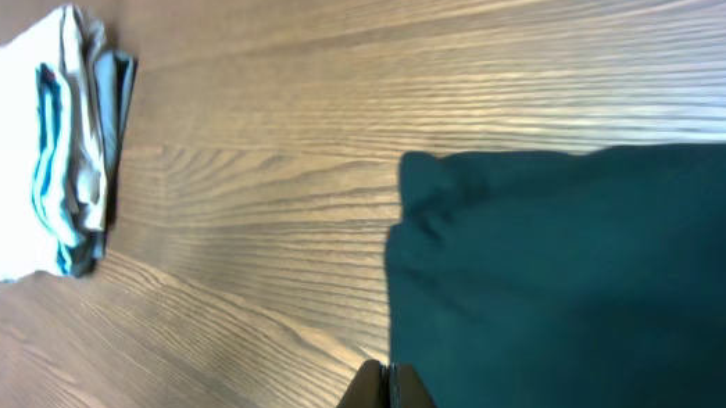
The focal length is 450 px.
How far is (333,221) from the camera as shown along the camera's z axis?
317mm

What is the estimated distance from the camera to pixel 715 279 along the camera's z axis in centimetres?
17.4

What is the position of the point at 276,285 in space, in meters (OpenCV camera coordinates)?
(-0.065, 0.062, 0.344)

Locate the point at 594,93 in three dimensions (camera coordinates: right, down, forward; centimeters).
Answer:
(11.6, -5.5, 22.0)

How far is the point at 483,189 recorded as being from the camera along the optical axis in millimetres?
245

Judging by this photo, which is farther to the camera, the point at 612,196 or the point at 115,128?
the point at 115,128

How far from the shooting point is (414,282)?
10.47 inches

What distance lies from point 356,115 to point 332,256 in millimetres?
99

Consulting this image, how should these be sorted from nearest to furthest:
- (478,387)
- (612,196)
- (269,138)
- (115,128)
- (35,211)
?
(612,196)
(478,387)
(269,138)
(35,211)
(115,128)

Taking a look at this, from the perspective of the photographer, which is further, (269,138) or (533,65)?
(269,138)

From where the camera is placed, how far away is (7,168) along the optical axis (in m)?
0.52

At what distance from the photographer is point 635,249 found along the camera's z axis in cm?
19.3

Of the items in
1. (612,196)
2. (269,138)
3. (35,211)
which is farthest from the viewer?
(35,211)

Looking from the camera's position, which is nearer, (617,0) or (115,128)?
(617,0)

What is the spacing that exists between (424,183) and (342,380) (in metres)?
0.14

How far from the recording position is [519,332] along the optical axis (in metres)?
0.22

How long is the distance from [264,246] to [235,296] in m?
0.05

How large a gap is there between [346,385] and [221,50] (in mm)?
320

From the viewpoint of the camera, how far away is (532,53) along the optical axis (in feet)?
0.80

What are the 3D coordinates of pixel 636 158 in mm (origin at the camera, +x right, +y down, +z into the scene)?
(126, -21, 202)

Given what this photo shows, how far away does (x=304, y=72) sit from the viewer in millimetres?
355

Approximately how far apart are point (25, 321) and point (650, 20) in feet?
2.65

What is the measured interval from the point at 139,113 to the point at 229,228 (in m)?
0.22
